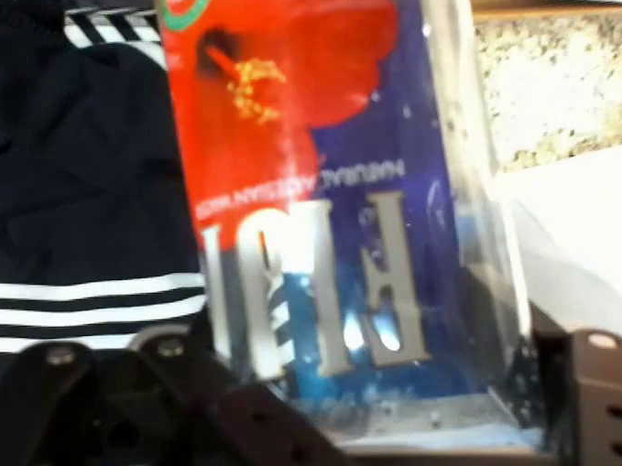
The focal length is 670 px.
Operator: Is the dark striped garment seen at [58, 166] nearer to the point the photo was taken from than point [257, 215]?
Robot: No.
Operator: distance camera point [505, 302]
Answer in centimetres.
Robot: Roughly 13.2 cm.
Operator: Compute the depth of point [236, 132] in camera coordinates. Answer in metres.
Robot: Roughly 0.133 m.
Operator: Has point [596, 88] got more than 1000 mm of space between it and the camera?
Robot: No.
